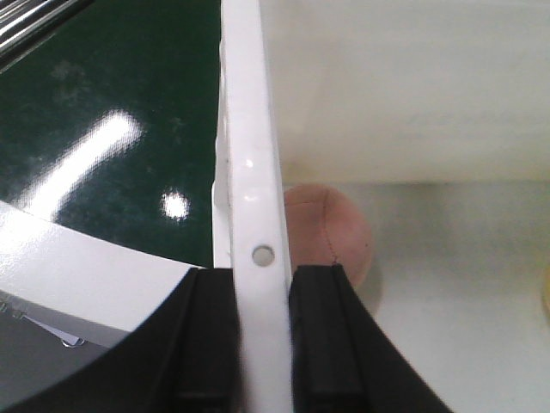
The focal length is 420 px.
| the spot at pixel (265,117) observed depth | 0.135 metres |
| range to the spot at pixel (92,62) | 0.506 metres |
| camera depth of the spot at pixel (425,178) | 0.401 metres |
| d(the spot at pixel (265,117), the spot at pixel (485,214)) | 0.343 metres |
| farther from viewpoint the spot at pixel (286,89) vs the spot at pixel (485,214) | The spot at pixel (485,214) |
